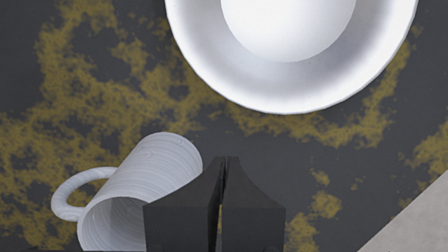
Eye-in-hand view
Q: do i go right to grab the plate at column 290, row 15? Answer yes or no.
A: yes
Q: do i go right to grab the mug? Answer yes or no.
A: no
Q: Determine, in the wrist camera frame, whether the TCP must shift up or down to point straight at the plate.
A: up
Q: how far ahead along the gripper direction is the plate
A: 11.5cm
